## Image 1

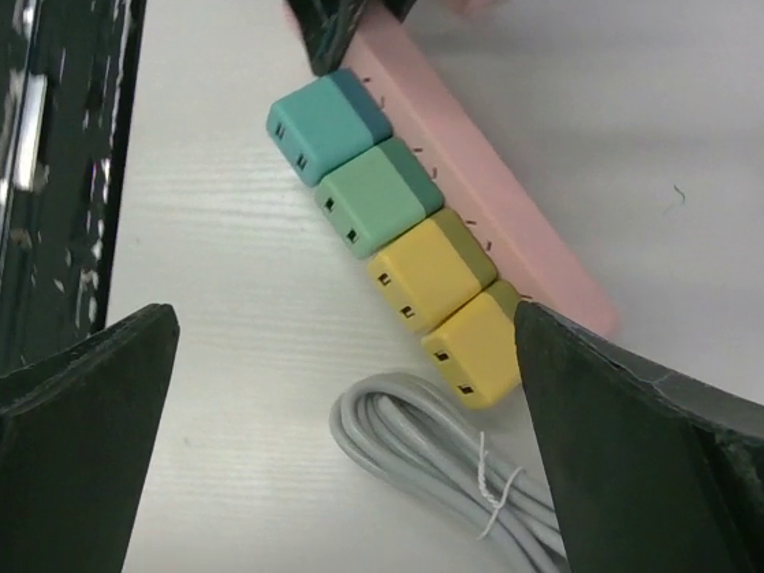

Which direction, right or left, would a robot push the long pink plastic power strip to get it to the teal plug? left
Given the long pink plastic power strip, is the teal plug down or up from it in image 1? up
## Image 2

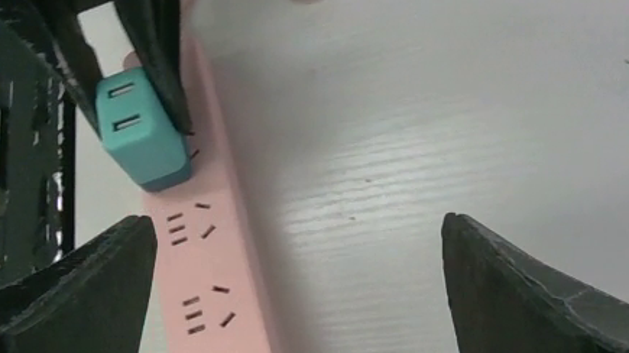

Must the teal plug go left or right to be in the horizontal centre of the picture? right
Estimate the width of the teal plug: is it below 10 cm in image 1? Yes
